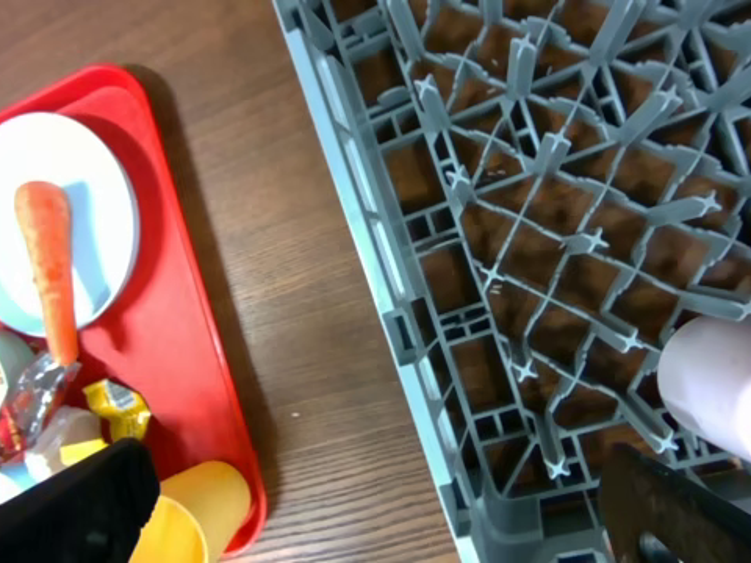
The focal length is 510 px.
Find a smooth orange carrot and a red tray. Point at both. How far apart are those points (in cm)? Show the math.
Smooth orange carrot: at (41, 200), depth: about 39.4 cm
Red tray: at (149, 343), depth: about 42.1 cm
Offset across the image: about 13.6 cm
Depth offset = 42.1 - 39.4 = 2.7 cm
Straight-line distance = sqrt(offset across the image^2 + depth offset^2) = sqrt(13.6^2 + 2.7^2) = 13.9 cm
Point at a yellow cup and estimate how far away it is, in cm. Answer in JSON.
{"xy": [205, 501], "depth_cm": 34.9}
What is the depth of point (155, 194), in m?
0.412
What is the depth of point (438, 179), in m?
0.347
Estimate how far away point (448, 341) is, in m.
0.343
